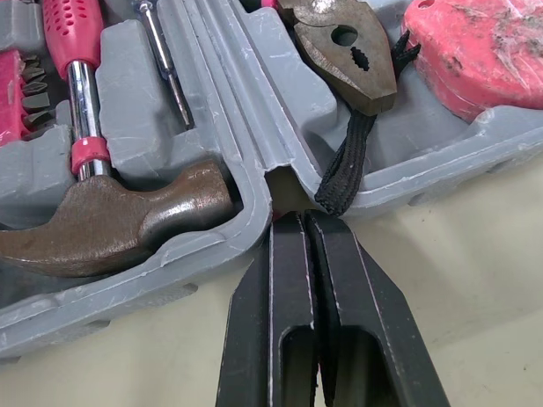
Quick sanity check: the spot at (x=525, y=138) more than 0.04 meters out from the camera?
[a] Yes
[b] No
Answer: a
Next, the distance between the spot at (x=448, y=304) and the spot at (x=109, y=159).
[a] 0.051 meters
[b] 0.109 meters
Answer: b
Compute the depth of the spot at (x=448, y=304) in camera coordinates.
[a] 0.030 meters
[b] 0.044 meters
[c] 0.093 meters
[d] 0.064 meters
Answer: c
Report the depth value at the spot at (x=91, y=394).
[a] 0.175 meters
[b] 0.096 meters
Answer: b
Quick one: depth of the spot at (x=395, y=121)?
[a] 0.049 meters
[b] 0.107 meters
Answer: b
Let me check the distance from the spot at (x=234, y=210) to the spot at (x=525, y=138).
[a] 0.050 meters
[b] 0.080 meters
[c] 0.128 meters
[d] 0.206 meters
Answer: b
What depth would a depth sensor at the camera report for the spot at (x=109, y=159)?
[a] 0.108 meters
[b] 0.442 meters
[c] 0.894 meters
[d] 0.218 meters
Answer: a
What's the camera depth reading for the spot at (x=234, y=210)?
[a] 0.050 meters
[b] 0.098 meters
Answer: b
